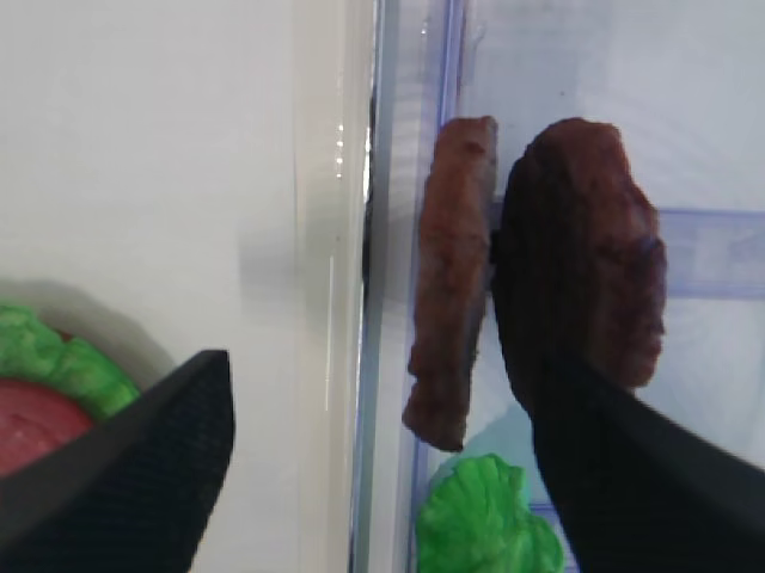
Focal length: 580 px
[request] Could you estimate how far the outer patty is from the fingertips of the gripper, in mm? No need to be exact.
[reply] Approximately 52 millimeters
